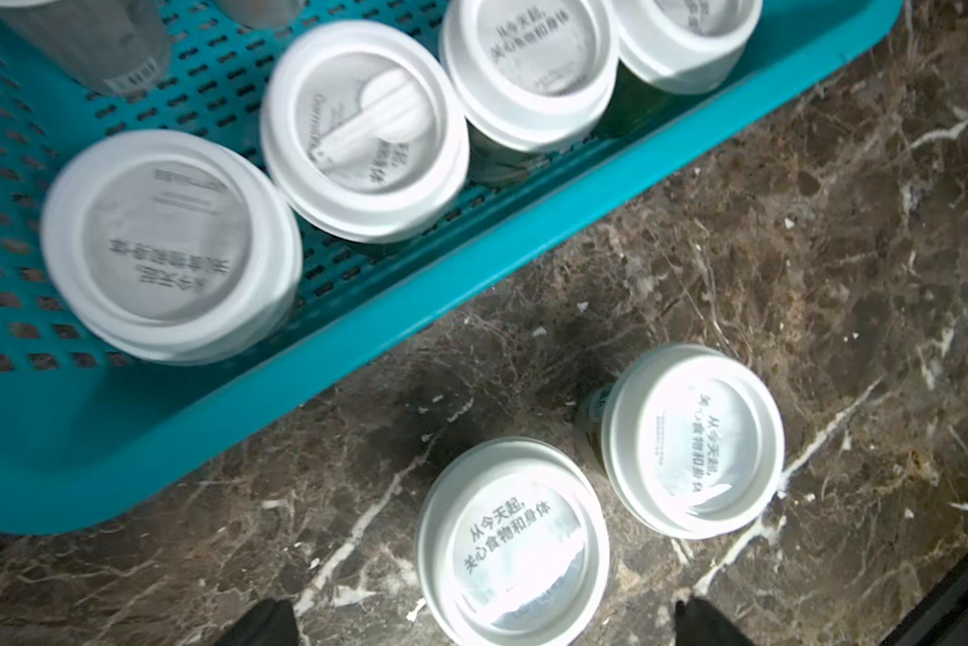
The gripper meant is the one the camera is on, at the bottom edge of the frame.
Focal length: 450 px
Tool frame: the turquoise basket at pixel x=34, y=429's up/down offset from the tool axis? 2.0 cm up
The gripper needs to line up with the cup at pixel x=678, y=431; what side-to-side move does that take? 7.7 cm to the right
How far does the hand need to go straight ahead to be even with the cup at pixel x=678, y=431? 8.5 cm
Lateral offset, tool tip to the turquoise basket? 12.1 cm to the left
